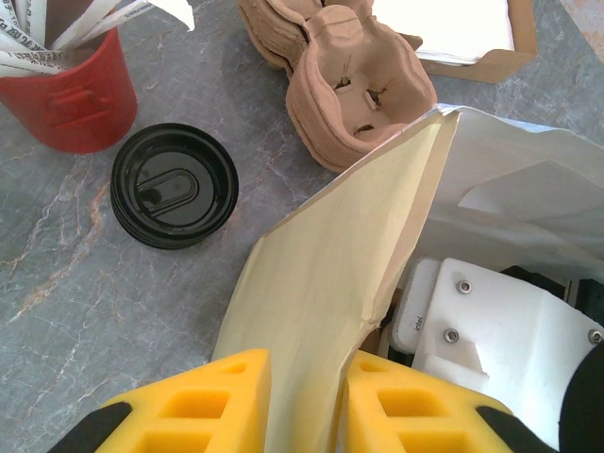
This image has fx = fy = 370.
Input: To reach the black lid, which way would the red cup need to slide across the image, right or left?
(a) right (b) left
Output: a
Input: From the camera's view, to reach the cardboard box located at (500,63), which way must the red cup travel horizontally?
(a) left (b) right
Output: b
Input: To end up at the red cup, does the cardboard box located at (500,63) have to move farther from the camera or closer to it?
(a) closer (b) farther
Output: a
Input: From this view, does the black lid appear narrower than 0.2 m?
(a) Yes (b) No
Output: a
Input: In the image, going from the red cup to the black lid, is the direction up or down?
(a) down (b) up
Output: a
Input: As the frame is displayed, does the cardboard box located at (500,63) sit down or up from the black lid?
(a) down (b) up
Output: b
